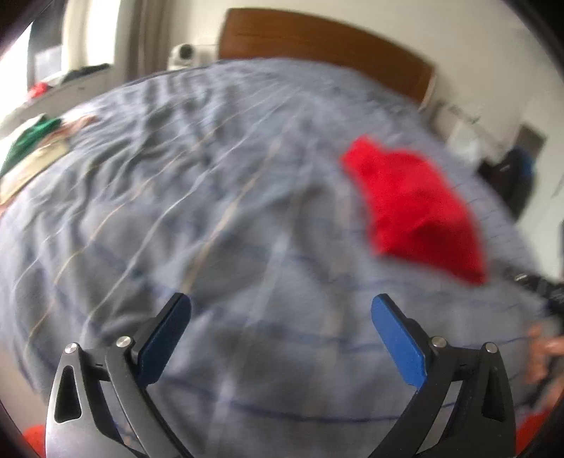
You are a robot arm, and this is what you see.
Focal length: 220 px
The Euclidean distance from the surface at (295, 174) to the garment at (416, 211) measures 14.0cm.
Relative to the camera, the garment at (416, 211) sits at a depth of 19.8cm.
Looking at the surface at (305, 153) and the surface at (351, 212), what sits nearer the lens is the surface at (351, 212).
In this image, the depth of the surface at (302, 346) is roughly 11.7cm.
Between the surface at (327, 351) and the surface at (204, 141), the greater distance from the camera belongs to the surface at (204, 141).
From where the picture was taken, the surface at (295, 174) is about 23.8cm away.
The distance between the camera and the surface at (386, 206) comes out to 21.6cm.
